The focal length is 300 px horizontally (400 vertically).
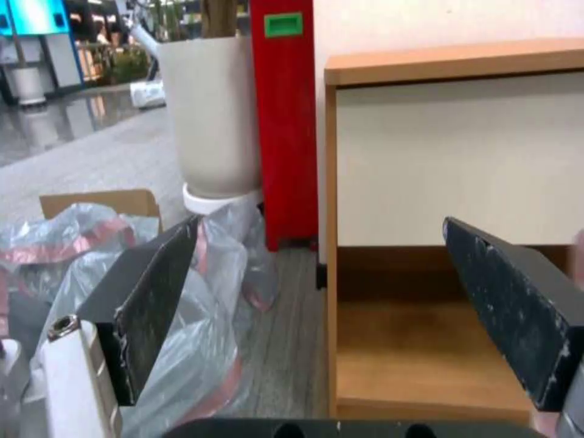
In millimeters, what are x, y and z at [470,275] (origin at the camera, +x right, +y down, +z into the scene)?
(63, 15, 105)

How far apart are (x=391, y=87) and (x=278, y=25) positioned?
1.756 ft

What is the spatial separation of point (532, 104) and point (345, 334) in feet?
1.289

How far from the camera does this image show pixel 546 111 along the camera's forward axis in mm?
305

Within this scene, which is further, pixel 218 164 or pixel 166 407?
pixel 218 164

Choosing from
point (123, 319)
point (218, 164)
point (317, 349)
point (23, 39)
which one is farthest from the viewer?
point (23, 39)

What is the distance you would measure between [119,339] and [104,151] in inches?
97.80

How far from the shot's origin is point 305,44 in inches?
30.06

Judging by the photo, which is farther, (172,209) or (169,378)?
(172,209)

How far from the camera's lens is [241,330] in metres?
0.654

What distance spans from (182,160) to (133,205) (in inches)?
11.49

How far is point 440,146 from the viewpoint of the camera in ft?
1.074

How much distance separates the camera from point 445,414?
1.494 ft

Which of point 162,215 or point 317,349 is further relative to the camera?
point 162,215

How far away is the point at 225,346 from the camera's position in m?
0.411

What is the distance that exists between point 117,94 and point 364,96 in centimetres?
563.3

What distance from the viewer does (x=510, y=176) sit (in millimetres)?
330

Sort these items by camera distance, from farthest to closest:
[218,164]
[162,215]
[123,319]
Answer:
[162,215]
[218,164]
[123,319]

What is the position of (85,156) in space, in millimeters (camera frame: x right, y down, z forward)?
(-1466, -332, 2084)

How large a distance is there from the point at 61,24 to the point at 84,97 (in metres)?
0.982

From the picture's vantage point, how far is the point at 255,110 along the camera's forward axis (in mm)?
961

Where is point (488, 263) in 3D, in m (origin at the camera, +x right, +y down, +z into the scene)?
(0.063, 0.011, 0.096)

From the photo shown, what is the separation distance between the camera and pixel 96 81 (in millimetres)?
5213
